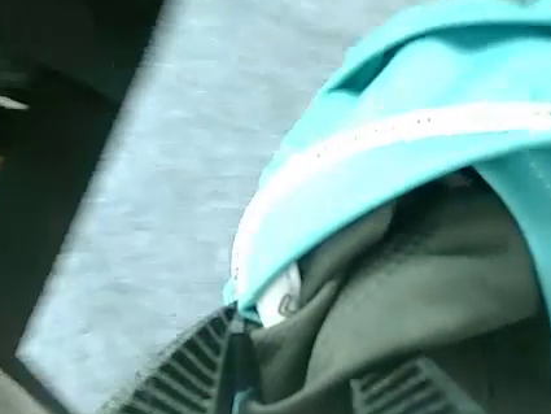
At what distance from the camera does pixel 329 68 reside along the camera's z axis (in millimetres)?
335

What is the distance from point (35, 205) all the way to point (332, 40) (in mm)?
588

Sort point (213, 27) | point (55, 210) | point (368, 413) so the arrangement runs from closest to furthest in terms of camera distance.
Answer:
point (368, 413) → point (213, 27) → point (55, 210)

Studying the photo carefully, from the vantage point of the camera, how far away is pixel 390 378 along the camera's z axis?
9.9 centimetres

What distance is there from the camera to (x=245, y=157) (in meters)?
0.35

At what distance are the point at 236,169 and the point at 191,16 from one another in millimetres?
110

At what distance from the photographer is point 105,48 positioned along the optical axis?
23.25 inches

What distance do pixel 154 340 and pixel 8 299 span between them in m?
0.51

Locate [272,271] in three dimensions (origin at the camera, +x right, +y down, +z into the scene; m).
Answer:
(-0.001, 0.013, 0.120)

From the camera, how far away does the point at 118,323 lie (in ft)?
1.23

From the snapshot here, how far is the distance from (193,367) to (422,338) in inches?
1.61

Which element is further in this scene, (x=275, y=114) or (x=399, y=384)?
(x=275, y=114)

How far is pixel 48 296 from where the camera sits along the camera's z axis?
16.14 inches

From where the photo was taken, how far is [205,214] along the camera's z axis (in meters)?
0.36

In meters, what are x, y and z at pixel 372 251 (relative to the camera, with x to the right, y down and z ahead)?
(0.019, 0.009, 0.115)

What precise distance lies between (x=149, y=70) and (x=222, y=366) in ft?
1.06

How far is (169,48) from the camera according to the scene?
0.39 m

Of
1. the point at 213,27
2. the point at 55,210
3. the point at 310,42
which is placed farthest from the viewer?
the point at 55,210

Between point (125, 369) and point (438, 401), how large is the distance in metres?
0.31

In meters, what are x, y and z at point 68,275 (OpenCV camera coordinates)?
(-0.138, 0.046, 0.404)

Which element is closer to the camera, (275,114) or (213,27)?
(275,114)

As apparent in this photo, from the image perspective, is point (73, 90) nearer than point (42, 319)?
No

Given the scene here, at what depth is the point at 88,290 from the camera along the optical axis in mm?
393
